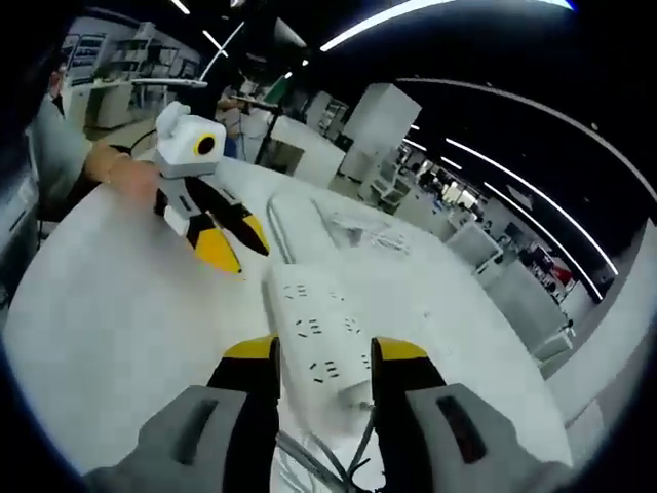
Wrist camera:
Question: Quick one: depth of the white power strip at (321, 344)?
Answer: The white power strip at (321, 344) sits about 18 cm away.

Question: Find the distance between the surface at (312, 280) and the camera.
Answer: About 25 cm.

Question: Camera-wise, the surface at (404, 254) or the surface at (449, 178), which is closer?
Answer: It's the surface at (404, 254).

